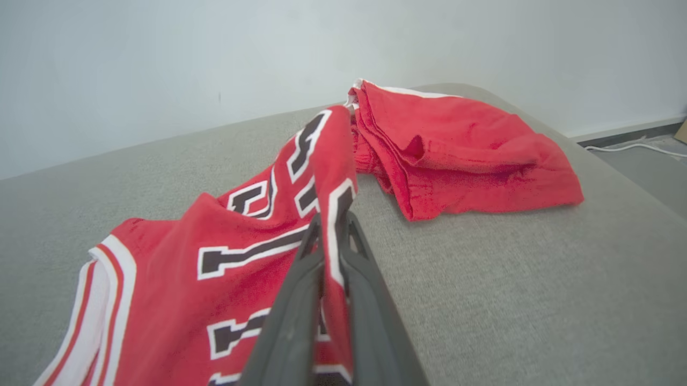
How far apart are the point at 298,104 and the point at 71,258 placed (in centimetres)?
44.1

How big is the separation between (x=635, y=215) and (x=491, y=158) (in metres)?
0.13

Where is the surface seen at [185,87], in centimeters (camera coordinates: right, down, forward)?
(-30.5, -20.3, 50.3)

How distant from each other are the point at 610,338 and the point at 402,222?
134mm

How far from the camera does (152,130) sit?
1.816 ft

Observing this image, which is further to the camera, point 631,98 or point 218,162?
point 631,98

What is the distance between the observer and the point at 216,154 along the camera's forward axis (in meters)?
0.30

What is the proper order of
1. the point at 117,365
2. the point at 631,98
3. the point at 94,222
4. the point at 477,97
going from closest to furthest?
the point at 117,365
the point at 94,222
the point at 477,97
the point at 631,98

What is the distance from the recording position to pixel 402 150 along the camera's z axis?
0.19 metres

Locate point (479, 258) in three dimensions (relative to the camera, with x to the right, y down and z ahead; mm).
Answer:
(91, 45, 175)

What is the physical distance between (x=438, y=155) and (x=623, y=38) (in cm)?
65.4

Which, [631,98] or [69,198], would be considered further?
[631,98]

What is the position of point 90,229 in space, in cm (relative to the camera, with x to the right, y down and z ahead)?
(-21.7, 3.3, 21.9)

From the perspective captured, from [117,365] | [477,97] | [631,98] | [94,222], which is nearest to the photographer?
[117,365]

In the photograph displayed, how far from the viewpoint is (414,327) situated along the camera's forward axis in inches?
5.91

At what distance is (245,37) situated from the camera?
0.46 m

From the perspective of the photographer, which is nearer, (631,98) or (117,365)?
(117,365)

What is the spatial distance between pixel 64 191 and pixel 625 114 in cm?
105.7

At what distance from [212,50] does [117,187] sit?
325 mm

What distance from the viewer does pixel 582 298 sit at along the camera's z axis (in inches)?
6.07

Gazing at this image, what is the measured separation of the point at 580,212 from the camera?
198 millimetres

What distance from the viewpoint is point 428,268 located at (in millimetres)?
173

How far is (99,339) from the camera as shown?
157mm
